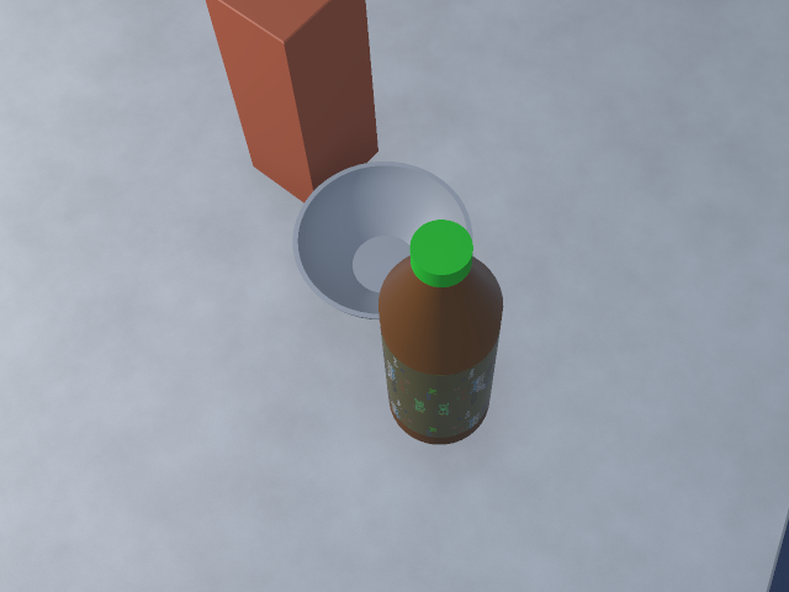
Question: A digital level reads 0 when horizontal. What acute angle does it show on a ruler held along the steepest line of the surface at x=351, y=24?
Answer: 90°

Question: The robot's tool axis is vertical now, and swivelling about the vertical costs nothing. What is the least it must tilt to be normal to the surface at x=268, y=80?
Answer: 90°

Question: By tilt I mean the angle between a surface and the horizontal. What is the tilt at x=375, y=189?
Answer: 50°

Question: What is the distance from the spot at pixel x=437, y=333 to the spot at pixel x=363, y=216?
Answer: 21.5 centimetres

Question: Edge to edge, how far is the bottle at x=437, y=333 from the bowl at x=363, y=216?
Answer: 1.1 centimetres

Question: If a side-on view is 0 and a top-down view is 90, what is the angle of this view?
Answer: 64°

